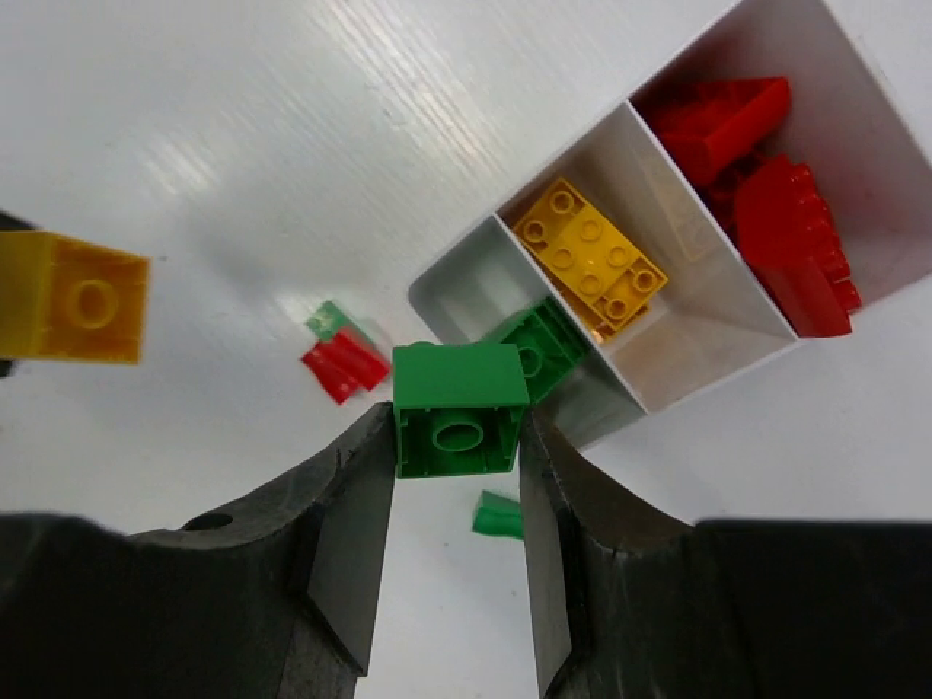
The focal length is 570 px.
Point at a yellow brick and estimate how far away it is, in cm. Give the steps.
Pixel: (73, 294)
Edge pixels: (69, 359), (75, 239)
Size in pixels = sqrt((75 - 69)**2 + (359 - 239)**2) = 120 px
Actual size ~ 3.0 cm
Distance from the camera = focal length * actual size / size in pixels = 570 * 3.0 / 120 = 14.2 cm
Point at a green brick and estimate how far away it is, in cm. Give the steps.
Pixel: (460, 393)
Edge pixels: (395, 409), (524, 409)
Size in pixels = 524 - 395 = 129 px
Actual size ~ 3.0 cm
Distance from the camera = focal length * actual size / size in pixels = 570 * 3.0 / 129 = 13.3 cm
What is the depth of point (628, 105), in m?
0.17
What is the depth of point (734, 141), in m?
0.17
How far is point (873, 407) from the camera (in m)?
0.30
